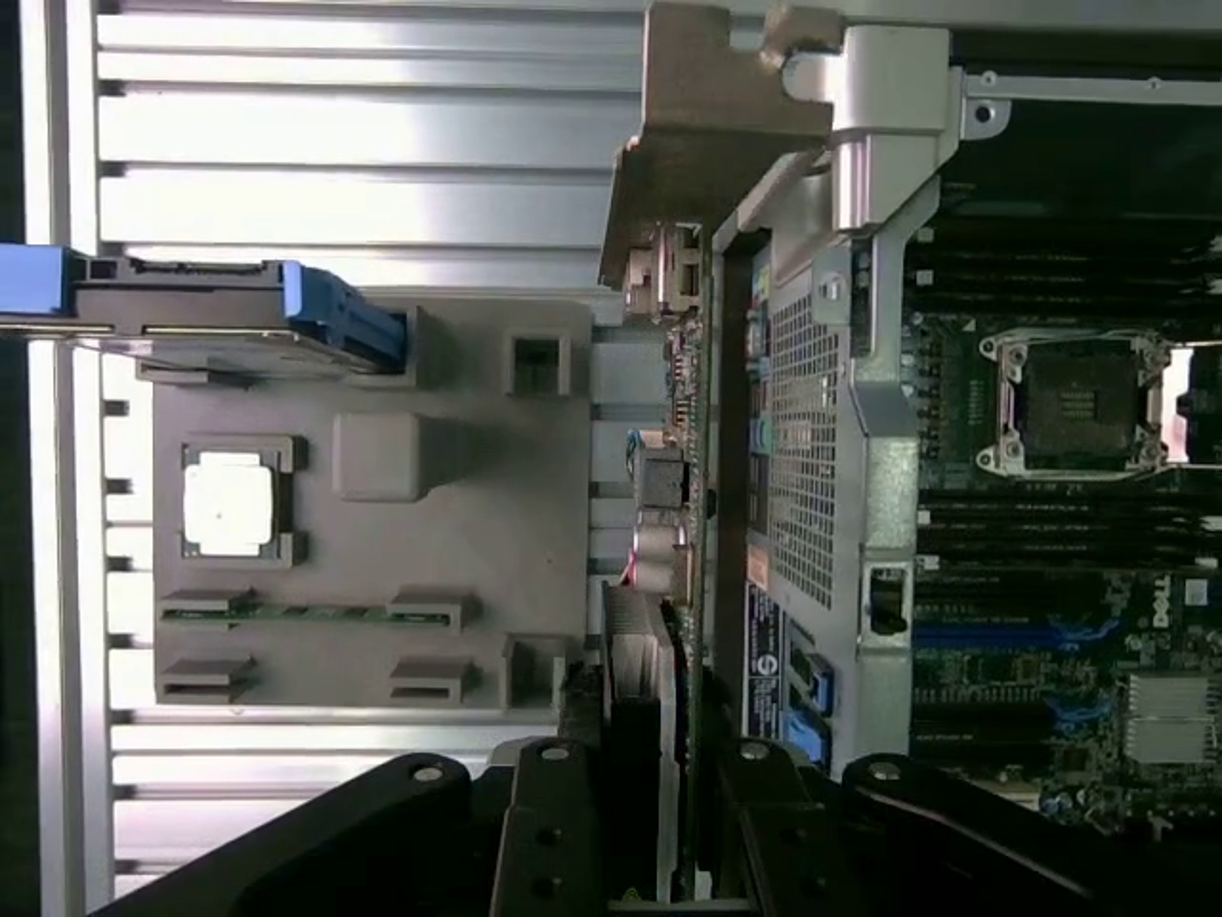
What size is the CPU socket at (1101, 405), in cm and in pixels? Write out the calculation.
True span ≈ 8.2 cm
Edge pixels: (997, 403), (1161, 407)
Apparent span = √((1161 - 997)² + (407 - 403)²) = 164 px
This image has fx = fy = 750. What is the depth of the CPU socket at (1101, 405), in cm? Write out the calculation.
Depth = focal length × true span / apparent span = 750 × 8.2 / 164 = 37.5 cm
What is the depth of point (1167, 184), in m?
0.31
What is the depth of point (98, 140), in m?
0.38
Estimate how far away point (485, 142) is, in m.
0.38
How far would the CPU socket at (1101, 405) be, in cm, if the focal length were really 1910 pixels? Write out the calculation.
Depth = focal length × true span / apparent span = 1910 × 8.2 / 164 = 95.5 cm
